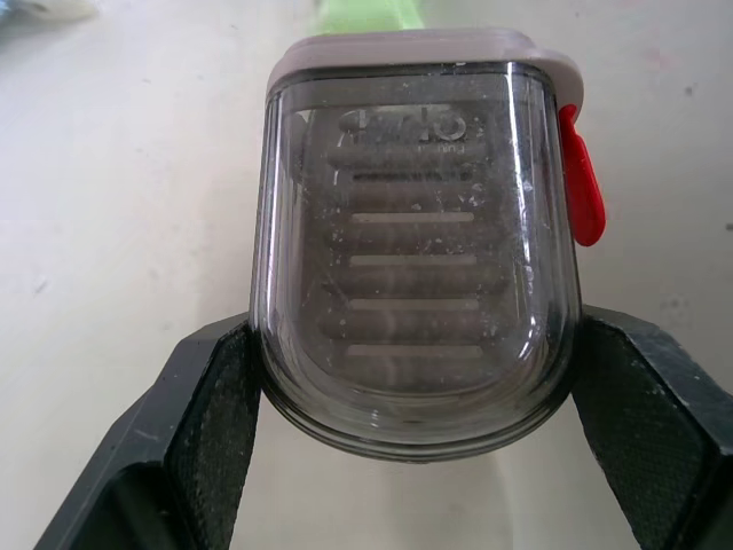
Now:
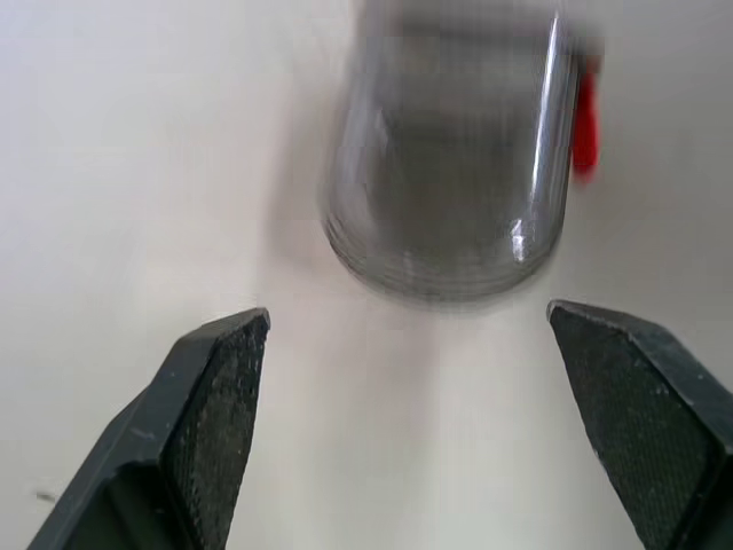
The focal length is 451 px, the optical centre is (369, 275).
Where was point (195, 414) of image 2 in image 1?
on the gripper
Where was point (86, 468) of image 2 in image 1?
on the gripper
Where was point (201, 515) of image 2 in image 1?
on the gripper
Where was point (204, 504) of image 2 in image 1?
on the gripper
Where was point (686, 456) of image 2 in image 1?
on the gripper
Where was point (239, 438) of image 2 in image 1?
on the gripper
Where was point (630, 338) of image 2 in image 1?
on the gripper
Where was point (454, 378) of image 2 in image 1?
out of view
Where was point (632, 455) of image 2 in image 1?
on the gripper
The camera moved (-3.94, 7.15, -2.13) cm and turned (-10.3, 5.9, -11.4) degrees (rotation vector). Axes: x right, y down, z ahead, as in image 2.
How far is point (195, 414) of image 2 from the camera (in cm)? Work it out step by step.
In image 1: it moves with the camera, so can't triangulate
Estimated depth ≈ 6.2 cm
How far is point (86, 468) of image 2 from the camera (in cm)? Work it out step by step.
In image 1: it moves with the camera, so can't triangulate
Estimated depth ≈ 5.7 cm
